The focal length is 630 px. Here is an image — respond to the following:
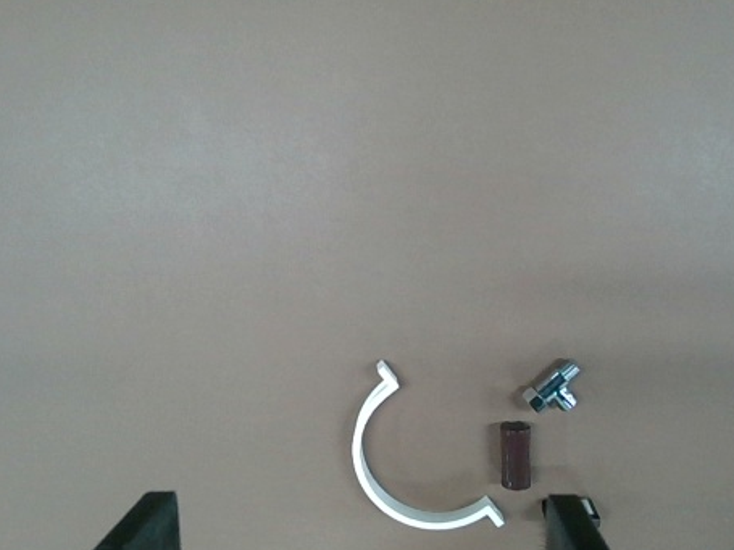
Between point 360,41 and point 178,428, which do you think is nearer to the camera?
point 360,41

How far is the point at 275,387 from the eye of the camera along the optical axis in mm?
624

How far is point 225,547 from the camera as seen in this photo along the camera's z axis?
0.644m

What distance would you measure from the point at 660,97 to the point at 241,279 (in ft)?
1.426

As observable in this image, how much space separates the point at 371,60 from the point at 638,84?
0.820 feet

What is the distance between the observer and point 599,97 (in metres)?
0.578

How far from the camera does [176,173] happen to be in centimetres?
61.1

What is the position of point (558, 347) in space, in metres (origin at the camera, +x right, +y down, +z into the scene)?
(0.188, 0.071, 0.602)

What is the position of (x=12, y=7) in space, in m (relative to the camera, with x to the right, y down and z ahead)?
(-0.331, -0.250, 0.607)

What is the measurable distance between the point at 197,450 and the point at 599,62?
543mm

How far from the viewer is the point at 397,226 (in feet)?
1.974

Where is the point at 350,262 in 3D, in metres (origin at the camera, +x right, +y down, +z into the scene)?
(-0.015, -0.012, 0.608)

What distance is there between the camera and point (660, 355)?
23.45 inches

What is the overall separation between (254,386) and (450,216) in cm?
25.6

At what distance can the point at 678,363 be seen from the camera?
59.5 cm

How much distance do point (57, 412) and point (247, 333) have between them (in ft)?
0.698

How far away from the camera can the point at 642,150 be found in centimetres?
58.0

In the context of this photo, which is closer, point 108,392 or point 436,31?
point 436,31

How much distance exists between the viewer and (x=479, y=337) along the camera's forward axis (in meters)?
0.606

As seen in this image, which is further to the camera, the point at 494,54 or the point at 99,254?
the point at 99,254

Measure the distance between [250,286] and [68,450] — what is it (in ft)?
0.840
